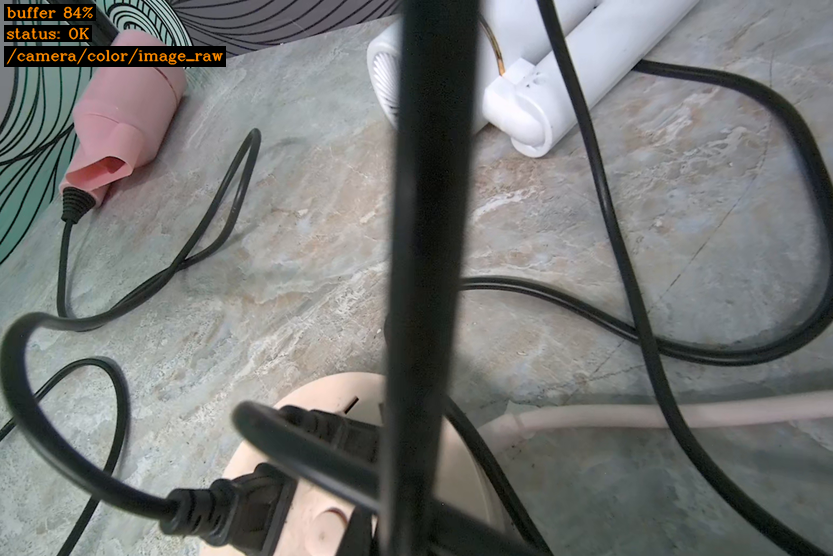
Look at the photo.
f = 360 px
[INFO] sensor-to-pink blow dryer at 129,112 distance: 328 mm.
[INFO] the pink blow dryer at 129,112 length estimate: 163 mm.
